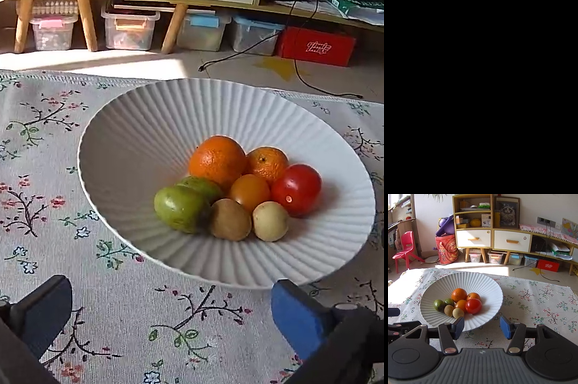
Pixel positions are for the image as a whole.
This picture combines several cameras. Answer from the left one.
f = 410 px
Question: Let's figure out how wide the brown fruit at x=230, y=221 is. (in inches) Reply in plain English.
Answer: The true width of the brown fruit at x=230, y=221 is 1.0 inches.

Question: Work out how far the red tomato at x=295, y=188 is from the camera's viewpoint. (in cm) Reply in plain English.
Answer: In this image, the depth of the red tomato at x=295, y=188 is roughly 26.1 centimeters.

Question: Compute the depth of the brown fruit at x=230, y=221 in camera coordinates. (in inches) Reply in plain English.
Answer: The depth of the brown fruit at x=230, y=221 is 9.7 inches.

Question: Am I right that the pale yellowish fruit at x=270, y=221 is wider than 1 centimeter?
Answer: Yes

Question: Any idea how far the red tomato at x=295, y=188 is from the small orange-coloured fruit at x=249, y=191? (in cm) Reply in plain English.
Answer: From the red tomato at x=295, y=188 to the small orange-coloured fruit at x=249, y=191 it is 3.1 centimeters.

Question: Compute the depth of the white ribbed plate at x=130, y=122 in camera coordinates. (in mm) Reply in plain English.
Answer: Measured from the camera, the white ribbed plate at x=130, y=122 is 307 millimeters away.

